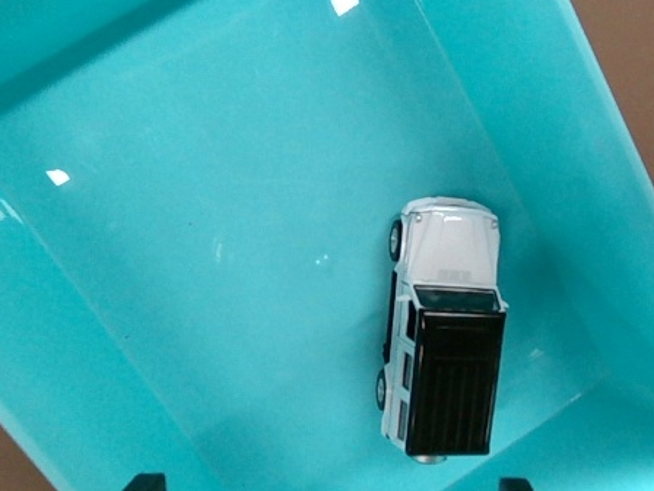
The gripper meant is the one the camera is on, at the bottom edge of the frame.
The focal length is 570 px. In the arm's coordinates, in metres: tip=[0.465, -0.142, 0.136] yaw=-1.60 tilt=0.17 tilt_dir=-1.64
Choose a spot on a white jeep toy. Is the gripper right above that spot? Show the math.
White jeep toy: pixel (435, 387)
Where the gripper would land: (309, 365)
Error right in the picture ≈ 0.055 m
Error up in the picture ≈ -0.001 m
Picture right, in the arm's axes = (cos(yaw), sin(yaw)) = (cos(-1.60), sin(-1.60)) = (-0.029, -1.000)
Picture up, in the arm's axes = (-sin(yaw), cos(yaw)) = (1.000, -0.029)
Move = error right · picture right + error up · picture up = 0.055 · (-0.029, -1.000) + (-0.001) · (1.000, -0.029) = (-0.003, -0.055) m
New position = tip + move = (0.465, -0.142) + (-0.003, -0.055) = (0.462, -0.197) m
Length of the move = √((-0.003)² + (-0.055)²) = 0.055 m
Lined up (within 0.02 m)? 0.055 ≥ 0.02, so no
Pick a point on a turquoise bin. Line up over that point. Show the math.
Turquoise bin: pixel (172, 135)
Where the gripper would land: (309, 365)
Error right in the picture ≈ -0.062 m
Error up in the picture ≈ 0.118 m
Picture right, in the arm's axes = (cos(yaw), sin(yaw)) = (cos(-1.60), sin(-1.60)) = (-0.029, -1.000)
Picture up, in the arm's axes = (-sin(yaw), cos(yaw)) = (1.000, -0.029)
Move = error right · picture right + error up · picture up = -0.062 · (-0.029, -1.000) + 0.118 · (1.000, -0.029) = (0.120, 0.059) m
New position = tip + move = (0.465, -0.142) + (0.120, 0.059) = (0.585, -0.083) m
Length of the move = √(0.120² + 0.059²) = 0.134 m
Already lined up (within 0.02 m)? 0.134 ≥ 0.02, so no
